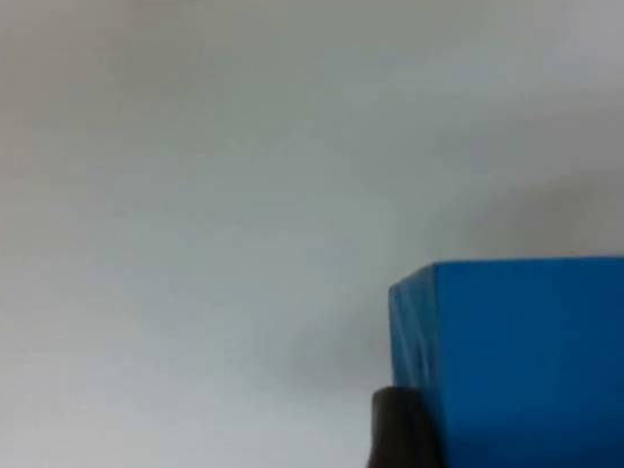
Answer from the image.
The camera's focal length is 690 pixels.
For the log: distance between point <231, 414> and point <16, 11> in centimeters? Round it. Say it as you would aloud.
eighteen centimetres

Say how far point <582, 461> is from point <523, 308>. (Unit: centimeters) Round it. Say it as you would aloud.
two centimetres

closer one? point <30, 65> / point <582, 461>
point <582, 461>

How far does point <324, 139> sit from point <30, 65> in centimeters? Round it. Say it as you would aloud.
twelve centimetres

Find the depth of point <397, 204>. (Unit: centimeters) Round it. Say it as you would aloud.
twenty-seven centimetres

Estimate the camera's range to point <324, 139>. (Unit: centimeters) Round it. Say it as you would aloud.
twenty-seven centimetres

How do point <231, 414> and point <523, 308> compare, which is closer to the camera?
point <523, 308>

